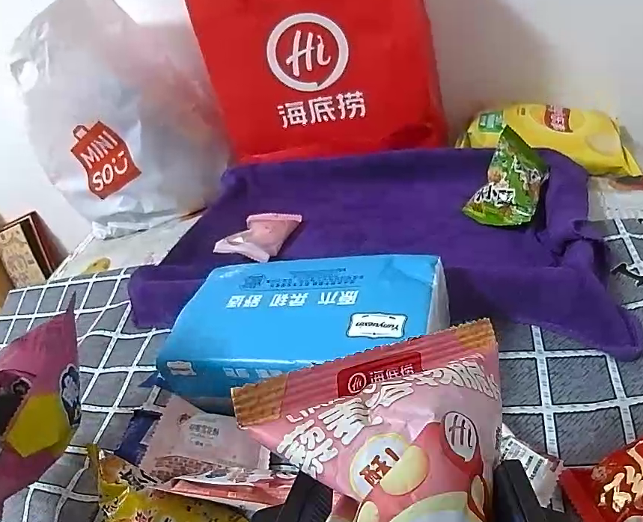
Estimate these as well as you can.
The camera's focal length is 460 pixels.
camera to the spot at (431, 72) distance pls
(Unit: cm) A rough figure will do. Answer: about 42 cm
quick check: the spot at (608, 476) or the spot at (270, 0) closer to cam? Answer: the spot at (608, 476)
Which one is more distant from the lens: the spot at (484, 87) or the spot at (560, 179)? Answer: the spot at (484, 87)
